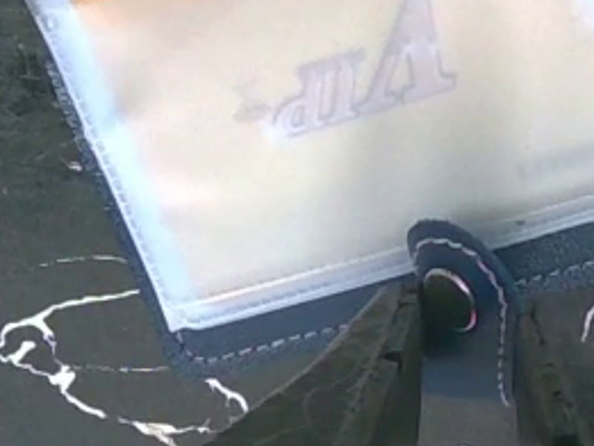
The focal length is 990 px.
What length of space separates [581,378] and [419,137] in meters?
0.050

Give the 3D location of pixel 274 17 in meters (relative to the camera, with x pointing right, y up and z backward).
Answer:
(-0.003, 0.029, -0.140)

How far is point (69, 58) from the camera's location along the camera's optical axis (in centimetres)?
15.1

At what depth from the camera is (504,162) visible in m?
0.140

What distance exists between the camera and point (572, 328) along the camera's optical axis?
16.9 centimetres

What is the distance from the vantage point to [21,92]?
0.170 meters

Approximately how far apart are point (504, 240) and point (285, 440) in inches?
2.53

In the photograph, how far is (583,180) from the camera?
0.138 m

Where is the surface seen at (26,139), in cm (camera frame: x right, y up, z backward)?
(-4.4, 1.4, -17.3)

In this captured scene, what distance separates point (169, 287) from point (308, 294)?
0.021 metres

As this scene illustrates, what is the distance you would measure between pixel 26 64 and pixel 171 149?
0.034 meters

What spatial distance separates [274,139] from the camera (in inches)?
5.77

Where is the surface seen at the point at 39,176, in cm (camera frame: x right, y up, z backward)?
(-4.2, 0.8, -17.5)

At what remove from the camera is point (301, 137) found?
0.145 meters

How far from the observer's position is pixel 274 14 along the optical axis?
140mm

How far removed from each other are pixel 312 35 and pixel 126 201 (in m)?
0.039

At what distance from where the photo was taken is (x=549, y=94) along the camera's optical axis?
0.135 metres
